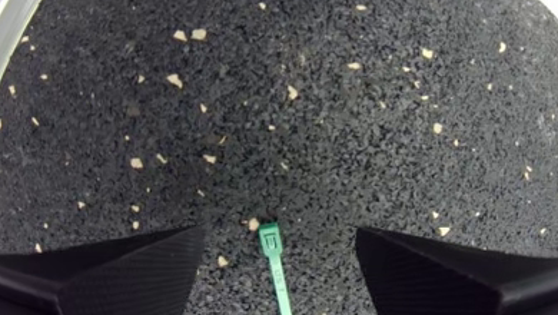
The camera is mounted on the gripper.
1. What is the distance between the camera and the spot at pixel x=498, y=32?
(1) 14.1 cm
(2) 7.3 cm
1
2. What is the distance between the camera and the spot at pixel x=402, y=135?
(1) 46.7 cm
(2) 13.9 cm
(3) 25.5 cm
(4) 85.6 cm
2
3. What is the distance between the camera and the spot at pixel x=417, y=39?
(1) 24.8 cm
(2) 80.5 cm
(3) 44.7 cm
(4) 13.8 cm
4
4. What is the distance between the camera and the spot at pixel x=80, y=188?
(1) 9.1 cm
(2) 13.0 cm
2
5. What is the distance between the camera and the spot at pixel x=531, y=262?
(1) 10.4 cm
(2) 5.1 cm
2
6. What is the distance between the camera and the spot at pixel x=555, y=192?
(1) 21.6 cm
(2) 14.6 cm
2
